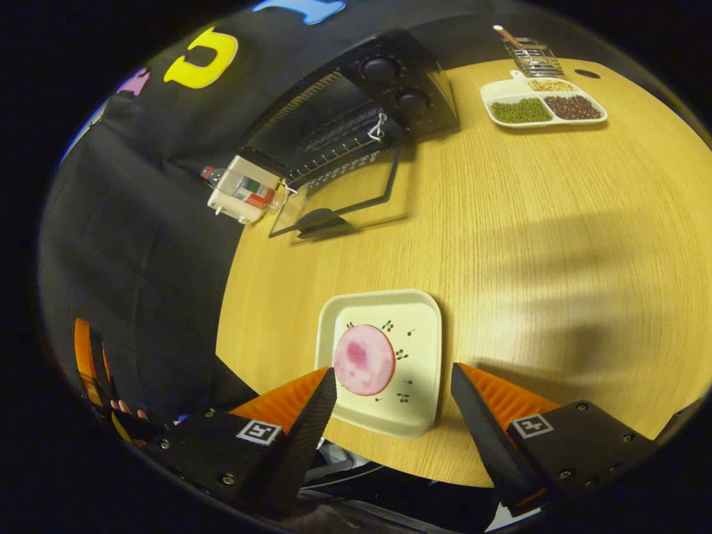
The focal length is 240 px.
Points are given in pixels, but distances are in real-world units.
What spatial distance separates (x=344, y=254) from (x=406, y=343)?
5.96 inches

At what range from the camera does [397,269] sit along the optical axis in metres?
0.231

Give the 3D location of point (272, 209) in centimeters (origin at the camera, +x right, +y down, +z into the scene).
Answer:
(-20.3, -15.5, 53.2)

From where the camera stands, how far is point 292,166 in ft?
1.366

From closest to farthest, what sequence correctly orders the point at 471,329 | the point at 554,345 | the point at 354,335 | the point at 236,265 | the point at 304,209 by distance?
the point at 554,345, the point at 471,329, the point at 354,335, the point at 304,209, the point at 236,265

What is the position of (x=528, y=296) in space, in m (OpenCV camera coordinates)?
(0.124, 0.024, 0.138)

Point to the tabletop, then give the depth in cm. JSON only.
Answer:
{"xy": [564, 245], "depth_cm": 12.8}

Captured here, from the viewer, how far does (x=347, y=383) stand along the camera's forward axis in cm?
21.0

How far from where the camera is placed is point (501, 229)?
0.169 metres

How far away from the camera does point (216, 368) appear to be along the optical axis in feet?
2.536

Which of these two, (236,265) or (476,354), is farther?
(236,265)

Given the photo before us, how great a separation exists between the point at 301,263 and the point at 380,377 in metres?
0.233

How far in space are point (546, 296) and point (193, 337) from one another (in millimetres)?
1017

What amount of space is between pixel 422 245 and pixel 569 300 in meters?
0.144

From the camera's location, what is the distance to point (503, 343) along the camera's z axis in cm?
13.8

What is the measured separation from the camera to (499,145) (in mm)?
193

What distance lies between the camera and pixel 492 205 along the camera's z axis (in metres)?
0.182

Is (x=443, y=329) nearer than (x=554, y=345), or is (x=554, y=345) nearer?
(x=554, y=345)
